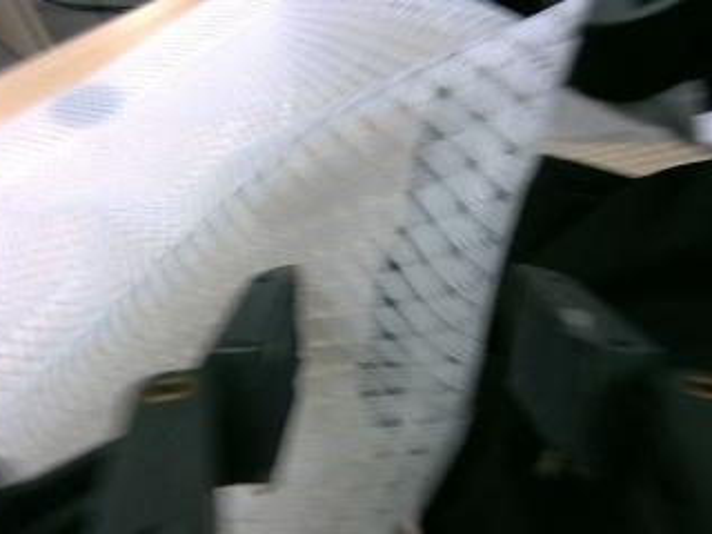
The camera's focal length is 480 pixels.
Q: Say the depth of the spot at (159, 70). Use millimetres. Leave out the unit.
A: 352
Q: Could you work out the distance between the spot at (159, 70) and the spot at (94, 241)? Use millimetres. Leave out the unit.
A: 159
Q: How far apart are the spot at (219, 43) and the spot at (78, 127) in real space, point to point? Use millimetres. Leave out the unit.
A: 128
Q: Could you check if the spot at (78, 127) is closer to the camera than 600 mm?
A: Yes.
Q: Tell me the distance from the camera to the spot at (54, 308). Use millimetres. Leave out the unit.
A: 236
Q: How far from the spot at (70, 325) is the spot at (10, 134)? Use millimetres. Leave out the unit.
A: 156
Q: Is the spot at (219, 43) further back in the scene than the spot at (94, 241)?
A: Yes.
Q: Between the spot at (70, 325) and the spot at (10, 134), which is at greater depth?
A: spot at (10, 134)
